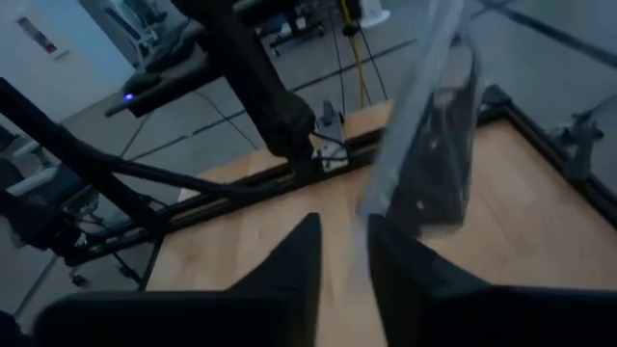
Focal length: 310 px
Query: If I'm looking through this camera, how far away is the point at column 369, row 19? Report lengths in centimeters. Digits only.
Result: 321.9
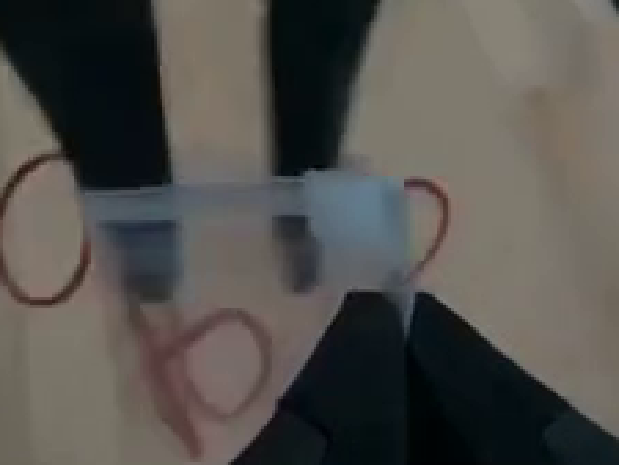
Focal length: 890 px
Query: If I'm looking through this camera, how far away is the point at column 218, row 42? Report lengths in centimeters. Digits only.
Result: 43.2
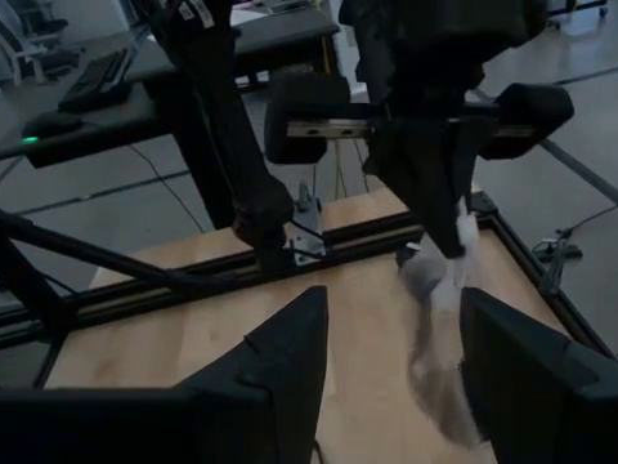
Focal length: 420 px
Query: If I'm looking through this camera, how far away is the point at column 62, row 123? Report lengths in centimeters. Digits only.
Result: 93.3
